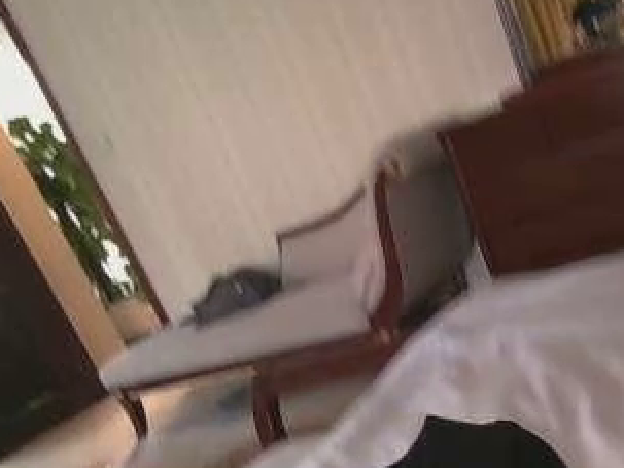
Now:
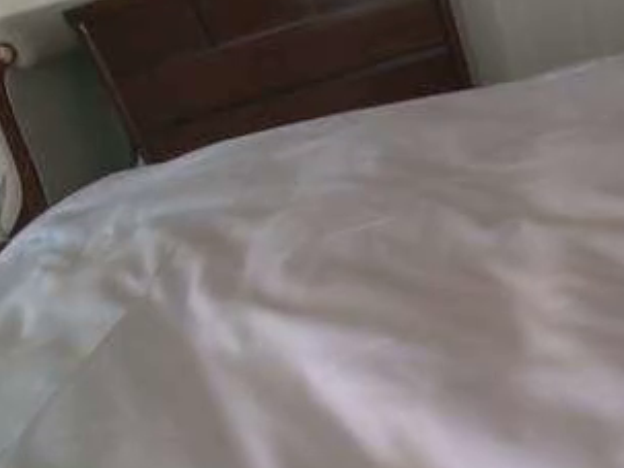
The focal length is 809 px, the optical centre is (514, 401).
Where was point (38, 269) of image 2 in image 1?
[436, 377]
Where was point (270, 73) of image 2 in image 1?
[601, 179]
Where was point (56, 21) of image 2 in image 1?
[430, 140]
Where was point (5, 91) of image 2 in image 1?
[384, 197]
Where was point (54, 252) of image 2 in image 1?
[448, 362]
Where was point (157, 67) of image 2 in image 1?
[504, 174]
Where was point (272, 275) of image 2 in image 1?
out of view
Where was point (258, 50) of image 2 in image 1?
[593, 159]
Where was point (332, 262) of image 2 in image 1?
out of view
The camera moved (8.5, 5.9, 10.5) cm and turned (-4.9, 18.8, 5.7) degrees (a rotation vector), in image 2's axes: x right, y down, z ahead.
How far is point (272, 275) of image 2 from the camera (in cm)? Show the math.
Match in image 1: out of view, so can't triangulate
Depth by eye: about 71.3 cm
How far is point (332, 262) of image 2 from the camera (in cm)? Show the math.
Match in image 1: out of view, so can't triangulate
Depth by eye: about 69.5 cm
